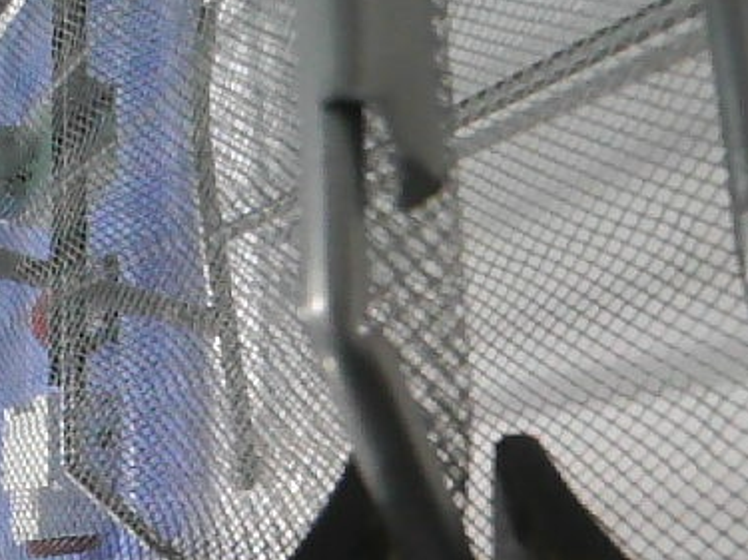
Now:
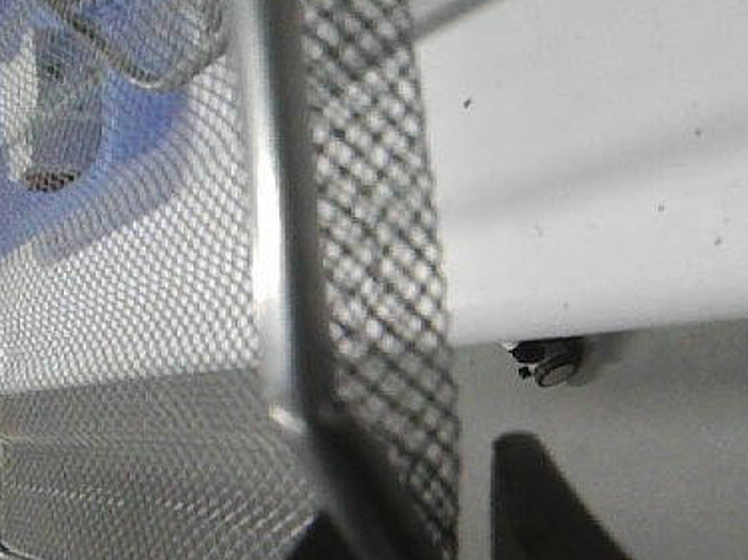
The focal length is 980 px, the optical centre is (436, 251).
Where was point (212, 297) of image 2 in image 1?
out of view
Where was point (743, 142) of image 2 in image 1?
out of view
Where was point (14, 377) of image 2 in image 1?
out of view
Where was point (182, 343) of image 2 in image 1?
out of view
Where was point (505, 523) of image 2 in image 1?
on the gripper
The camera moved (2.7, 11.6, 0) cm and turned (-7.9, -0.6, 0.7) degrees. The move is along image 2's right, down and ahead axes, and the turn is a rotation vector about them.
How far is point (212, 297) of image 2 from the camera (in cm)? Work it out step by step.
Same point in image 1: out of view, so can't triangulate
Depth: about 23.3 cm
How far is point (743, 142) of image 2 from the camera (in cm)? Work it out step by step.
Same point in image 1: out of view, so can't triangulate
Depth: about 18.7 cm
